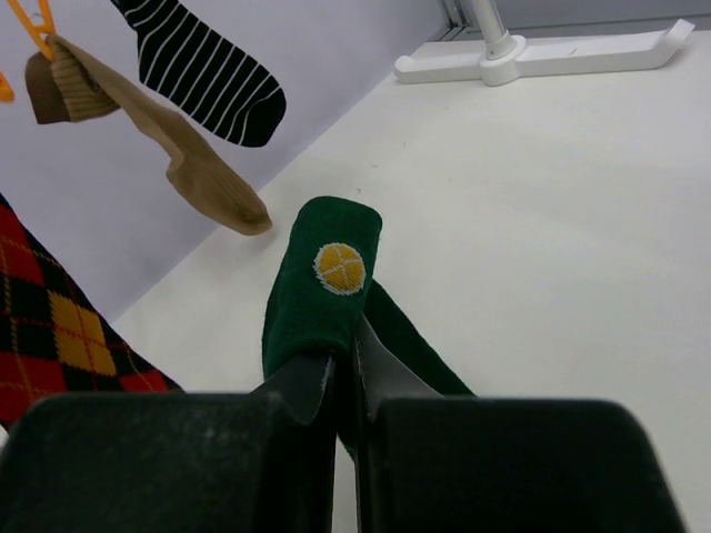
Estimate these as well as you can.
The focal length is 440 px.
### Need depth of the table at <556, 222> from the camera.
~33.2 cm

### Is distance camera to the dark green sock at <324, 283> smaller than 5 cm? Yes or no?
no

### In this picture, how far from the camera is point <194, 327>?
~50.1 cm

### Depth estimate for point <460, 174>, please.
~43.0 cm

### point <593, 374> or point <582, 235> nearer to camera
point <593, 374>

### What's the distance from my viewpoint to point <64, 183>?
~55.5 cm

